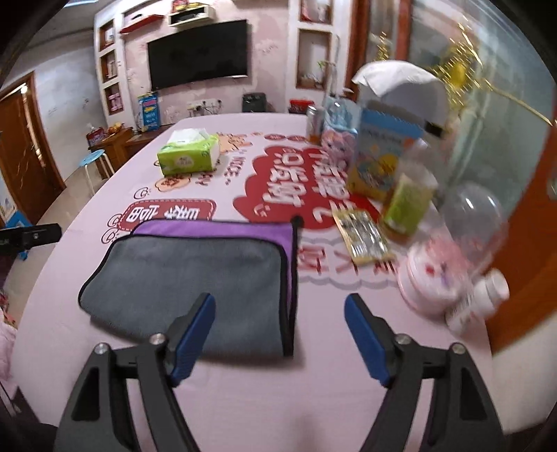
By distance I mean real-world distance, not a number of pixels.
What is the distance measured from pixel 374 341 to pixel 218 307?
0.194m

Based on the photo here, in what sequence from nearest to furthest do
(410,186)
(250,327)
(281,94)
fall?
(250,327), (410,186), (281,94)

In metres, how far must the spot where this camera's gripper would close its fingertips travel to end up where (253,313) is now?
0.107

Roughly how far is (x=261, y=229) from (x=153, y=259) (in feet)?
0.562

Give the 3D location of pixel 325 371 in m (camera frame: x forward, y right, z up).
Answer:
(0.195, 0.050, -0.143)

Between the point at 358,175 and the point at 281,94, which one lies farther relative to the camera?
the point at 281,94

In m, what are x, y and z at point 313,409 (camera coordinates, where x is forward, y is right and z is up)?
(0.166, 0.035, -0.176)

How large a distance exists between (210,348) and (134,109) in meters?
2.806

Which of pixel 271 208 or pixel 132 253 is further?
pixel 271 208

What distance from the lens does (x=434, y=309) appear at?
220 mm

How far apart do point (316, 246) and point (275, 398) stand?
217 millimetres

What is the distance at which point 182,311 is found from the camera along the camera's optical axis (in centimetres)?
21.9

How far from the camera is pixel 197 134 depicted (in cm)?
44.5

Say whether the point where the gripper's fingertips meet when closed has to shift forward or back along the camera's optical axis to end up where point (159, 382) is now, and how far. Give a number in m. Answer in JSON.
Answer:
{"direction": "back", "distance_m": 0.082}

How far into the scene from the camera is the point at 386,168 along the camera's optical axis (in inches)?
13.76

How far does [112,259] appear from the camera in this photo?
0.262 metres

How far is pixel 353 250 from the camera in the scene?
11.98 inches

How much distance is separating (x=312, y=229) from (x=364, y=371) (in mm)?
225

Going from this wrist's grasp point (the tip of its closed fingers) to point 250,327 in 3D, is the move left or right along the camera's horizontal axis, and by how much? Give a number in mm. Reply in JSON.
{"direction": "left", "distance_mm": 32}

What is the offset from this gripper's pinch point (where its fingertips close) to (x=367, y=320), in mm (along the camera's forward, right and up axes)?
(-44, 38, 0)

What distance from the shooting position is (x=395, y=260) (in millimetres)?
300

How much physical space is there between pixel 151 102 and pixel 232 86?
0.951 m

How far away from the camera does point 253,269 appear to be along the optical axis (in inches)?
10.67

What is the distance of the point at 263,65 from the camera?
1.519m

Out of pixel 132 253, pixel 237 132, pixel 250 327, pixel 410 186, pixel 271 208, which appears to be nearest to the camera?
pixel 250 327

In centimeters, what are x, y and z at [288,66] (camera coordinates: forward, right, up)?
(145.9, 7.7, 157.4)
